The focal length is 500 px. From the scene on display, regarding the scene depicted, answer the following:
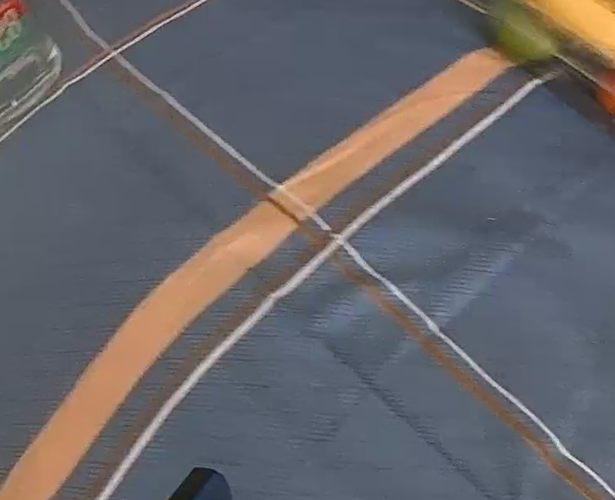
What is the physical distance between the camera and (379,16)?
320 millimetres

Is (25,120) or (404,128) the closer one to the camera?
(404,128)

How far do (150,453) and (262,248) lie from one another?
10.2cm

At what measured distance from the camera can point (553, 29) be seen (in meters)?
0.251

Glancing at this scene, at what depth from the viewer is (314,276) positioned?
0.729ft

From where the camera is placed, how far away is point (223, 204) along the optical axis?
245 mm

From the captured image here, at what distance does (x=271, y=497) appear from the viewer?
0.177 m

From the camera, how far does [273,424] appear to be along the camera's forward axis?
19.1cm

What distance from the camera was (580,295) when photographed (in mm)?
209

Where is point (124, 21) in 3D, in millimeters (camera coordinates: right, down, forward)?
(-147, -174, 340)

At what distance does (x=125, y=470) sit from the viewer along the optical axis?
185mm

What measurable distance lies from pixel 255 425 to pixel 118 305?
0.284 ft

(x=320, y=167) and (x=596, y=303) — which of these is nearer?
(x=596, y=303)

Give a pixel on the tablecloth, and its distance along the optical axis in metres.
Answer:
(344, 322), 0.210 metres

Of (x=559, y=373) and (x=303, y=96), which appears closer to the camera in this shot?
(x=559, y=373)

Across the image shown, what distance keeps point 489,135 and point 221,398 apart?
19.3 cm

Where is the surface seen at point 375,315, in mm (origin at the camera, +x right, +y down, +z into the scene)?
(29, 28, 211)

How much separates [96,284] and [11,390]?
6.7cm
